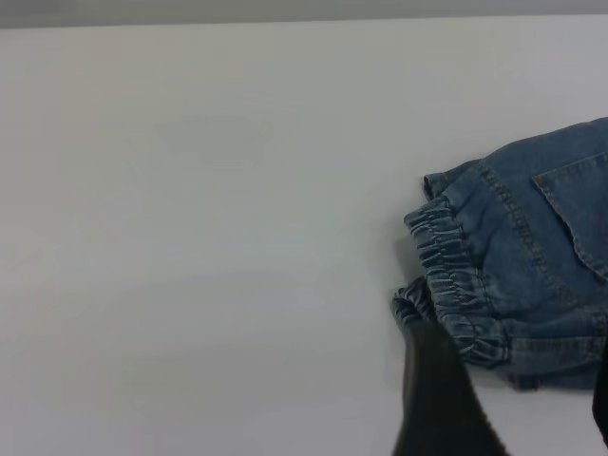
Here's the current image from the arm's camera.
As for pixel (261, 148) and pixel (284, 329), the farther away is pixel (261, 148).
Pixel (261, 148) and pixel (358, 296) sit about 186 millimetres from each other.
Of pixel (240, 223) and pixel (316, 121), the camera is farther from pixel (316, 121).
A string stretched from pixel (316, 121) to pixel (124, 162) would measure 195 millimetres.
